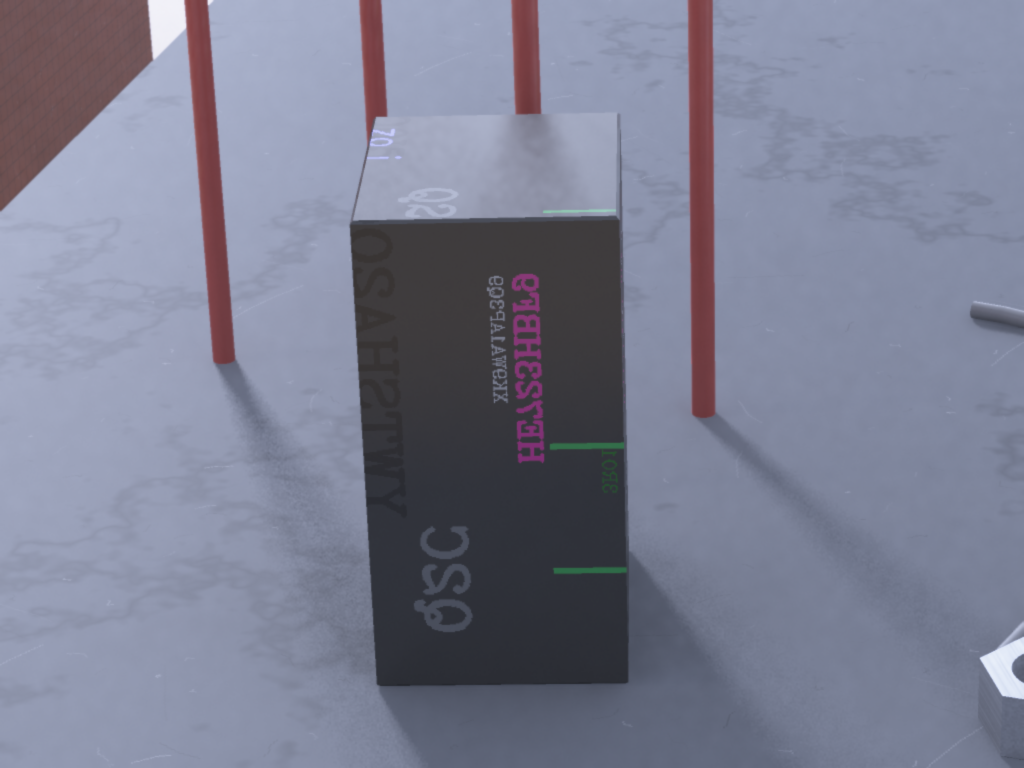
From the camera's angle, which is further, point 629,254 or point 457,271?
point 629,254

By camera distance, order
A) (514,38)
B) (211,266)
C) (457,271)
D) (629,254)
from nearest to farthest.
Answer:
1. (457,271)
2. (514,38)
3. (211,266)
4. (629,254)

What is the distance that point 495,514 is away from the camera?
762 millimetres

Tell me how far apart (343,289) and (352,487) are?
0.488 ft

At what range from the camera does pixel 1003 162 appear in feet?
3.645

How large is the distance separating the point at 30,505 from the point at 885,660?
256 millimetres

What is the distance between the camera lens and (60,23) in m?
2.255

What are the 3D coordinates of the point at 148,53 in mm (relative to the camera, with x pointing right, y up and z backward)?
(-289, 263, -2447)

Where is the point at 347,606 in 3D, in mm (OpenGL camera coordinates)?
(-44, -59, -823)

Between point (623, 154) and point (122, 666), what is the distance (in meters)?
0.395

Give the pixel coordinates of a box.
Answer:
(494,398)

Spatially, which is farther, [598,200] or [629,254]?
[629,254]

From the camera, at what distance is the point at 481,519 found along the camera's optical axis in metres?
0.762

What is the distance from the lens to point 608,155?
76.6 cm

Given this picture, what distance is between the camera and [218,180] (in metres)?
0.947

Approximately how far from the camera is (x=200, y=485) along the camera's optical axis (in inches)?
35.15

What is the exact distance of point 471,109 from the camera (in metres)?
1.182

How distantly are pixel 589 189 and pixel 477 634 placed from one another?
0.118 meters
